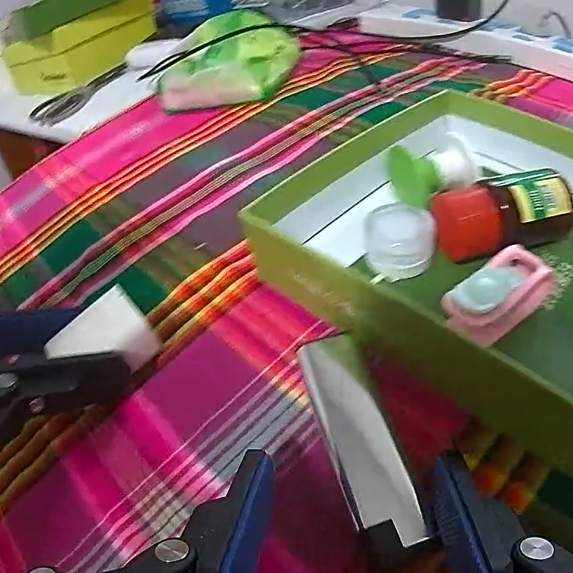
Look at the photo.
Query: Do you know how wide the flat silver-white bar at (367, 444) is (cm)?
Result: 1.8 cm.
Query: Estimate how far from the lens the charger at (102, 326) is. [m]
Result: 0.150 m.
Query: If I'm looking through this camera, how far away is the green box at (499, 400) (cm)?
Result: 12.3 cm.
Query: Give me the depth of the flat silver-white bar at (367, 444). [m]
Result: 0.122 m.
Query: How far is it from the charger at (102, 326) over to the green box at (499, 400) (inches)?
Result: 5.4 in.
